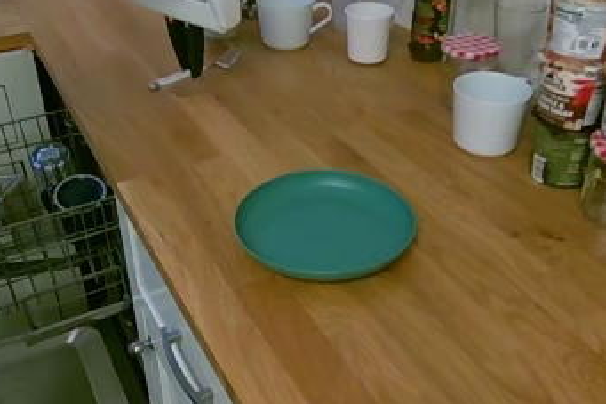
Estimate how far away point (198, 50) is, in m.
1.033
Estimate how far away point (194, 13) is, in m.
0.963
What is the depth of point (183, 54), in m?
1.041
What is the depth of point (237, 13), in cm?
95.0
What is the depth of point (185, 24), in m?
1.000
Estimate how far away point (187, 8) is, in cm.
96.7
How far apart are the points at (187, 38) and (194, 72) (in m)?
0.058
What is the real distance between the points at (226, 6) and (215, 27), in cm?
3.6
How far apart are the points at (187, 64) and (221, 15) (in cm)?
15.1
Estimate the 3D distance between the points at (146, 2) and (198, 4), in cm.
11.5
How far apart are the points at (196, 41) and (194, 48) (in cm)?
1.1
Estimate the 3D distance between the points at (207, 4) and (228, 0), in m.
0.031
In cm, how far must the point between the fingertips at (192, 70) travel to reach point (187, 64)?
1.4
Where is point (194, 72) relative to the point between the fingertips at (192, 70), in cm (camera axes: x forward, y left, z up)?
-1.4, -0.5, -0.5
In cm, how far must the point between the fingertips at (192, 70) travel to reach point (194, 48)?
5.0
